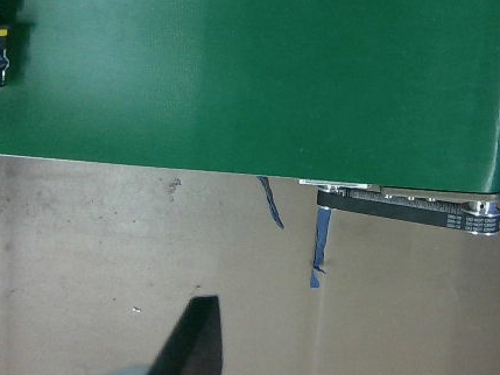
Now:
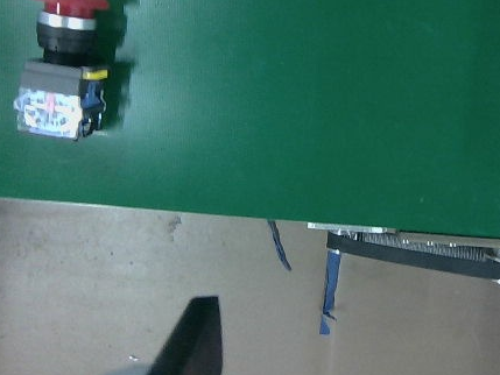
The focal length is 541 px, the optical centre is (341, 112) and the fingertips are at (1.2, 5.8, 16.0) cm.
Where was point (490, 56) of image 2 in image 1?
[466, 27]
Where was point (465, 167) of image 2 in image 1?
[443, 127]
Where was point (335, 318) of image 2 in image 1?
[324, 272]
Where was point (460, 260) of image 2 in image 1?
[439, 213]
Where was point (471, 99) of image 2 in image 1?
[448, 66]
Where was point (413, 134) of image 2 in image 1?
[393, 97]
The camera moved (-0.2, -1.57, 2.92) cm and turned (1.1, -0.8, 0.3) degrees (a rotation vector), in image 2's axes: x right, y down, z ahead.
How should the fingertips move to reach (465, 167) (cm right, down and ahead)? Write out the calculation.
Same point in image 1: (443, 127)
Lens distortion: small
Corrected for the turn = (443, 127) rotated by (-1.1, 0.8, -0.3) degrees = (451, 137)
Disparity in y = 137 - 167 = -30 px
Pixels from centre = 137 - 112 = 25 px
Depth = (focal length * move down - pixels from centre * move ahead) / disparity = (541 * (-1.57) - 25 * 2.92) / (-30) = (-849.37 - 73) / (-30) = -922.37 / (-30) = 30.7 cm
Right of the camera = (x - centre x) * depth / focal length = (465 - 341) * 30.7 / 541 = 7.0 cm
Down from the camera = (y - centre y) * depth / focal length = (167 - 112) * 30.7 / 541 = 3.1 cm
Offset = (right, down, depth) - fingertips = (7.0, 3.1, 30.7) - (1.2, 5.8, 16.0) = (5.8, -2.7, 14.7) cm
Would the fingertips close on that exact spot? no
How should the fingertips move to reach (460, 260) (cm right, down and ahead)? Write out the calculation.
Same point in image 1: (439, 213)
Lens distortion: small
Corrected for the turn = (439, 213) rotated by (-1.1, 0.8, -0.3) degrees = (448, 224)
Disparity in y = 224 - 260 = -36 px
Pixels from centre = 224 - 112 = 112 px
Depth = (focal length * move down - pixels from centre * move ahead) / disparity = (541 * (-1.57) - 112 * 2.92) / (-36) = (-849.37 - 327.04) / (-36) = -1176.41 / (-36) = 32.7 cm
Right of the camera = (x - centre x) * depth / focal length = (460 - 341) * 32.7 / 541 = 7.2 cm
Down from the camera = (y - centre y) * depth / focal length = (260 - 112) * 32.7 / 541 = 8.9 cm
Offset = (right, down, depth) - fingertips = (7.2, 8.9, 32.7) - (1.2, 5.8, 16.0) = (6.0, 3.1, 16.7) cm
Would the fingertips close on that exact spot? no
